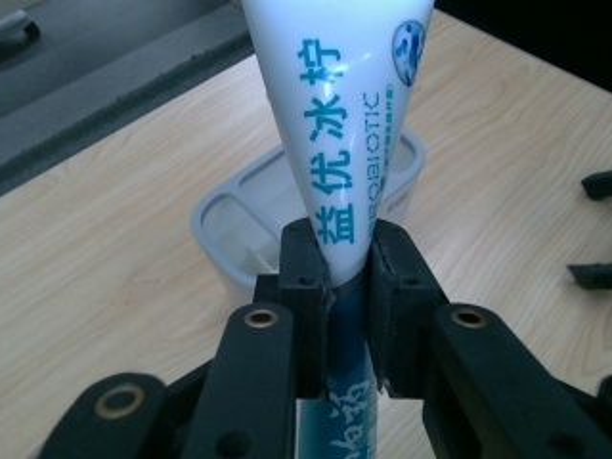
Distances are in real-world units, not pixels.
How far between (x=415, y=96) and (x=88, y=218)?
360mm

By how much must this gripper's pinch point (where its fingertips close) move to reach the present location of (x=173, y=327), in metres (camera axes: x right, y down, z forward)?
(-0.113, 0.070, 0.212)

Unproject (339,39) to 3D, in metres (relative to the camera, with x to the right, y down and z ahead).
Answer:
(0.005, -0.031, 0.067)

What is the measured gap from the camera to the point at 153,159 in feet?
1.379

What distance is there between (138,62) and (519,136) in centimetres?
140.1

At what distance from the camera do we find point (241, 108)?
0.457m

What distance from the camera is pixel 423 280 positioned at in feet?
0.258

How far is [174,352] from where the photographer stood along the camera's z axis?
1.036 ft

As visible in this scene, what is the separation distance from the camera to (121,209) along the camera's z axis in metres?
0.388

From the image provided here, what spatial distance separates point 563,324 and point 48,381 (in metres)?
0.392

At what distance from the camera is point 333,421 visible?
3.89 inches

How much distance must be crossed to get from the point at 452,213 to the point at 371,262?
308mm

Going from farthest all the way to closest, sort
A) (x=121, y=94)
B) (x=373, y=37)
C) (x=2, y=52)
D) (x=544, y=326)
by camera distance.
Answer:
(x=2, y=52), (x=121, y=94), (x=544, y=326), (x=373, y=37)

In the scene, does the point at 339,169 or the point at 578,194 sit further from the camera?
the point at 578,194

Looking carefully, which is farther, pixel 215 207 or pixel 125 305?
pixel 125 305

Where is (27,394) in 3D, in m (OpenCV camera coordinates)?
(-0.207, 0.123, 0.302)

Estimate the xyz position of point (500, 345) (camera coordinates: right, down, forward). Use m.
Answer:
(0.030, 0.018, 0.065)

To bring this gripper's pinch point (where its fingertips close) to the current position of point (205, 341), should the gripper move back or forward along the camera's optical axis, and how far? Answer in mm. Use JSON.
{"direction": "forward", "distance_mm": 206}

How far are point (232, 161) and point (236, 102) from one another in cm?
8.8

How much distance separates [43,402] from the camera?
299 millimetres

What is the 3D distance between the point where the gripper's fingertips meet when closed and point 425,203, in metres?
0.287

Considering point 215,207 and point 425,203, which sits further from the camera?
point 425,203

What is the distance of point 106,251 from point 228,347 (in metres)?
0.343

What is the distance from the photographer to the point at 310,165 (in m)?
0.077

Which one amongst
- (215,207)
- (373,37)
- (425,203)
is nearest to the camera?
(373,37)

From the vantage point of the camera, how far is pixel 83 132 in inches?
51.33

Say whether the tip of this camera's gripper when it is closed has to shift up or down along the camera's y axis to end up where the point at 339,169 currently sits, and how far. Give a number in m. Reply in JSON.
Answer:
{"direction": "up", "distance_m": 0.018}
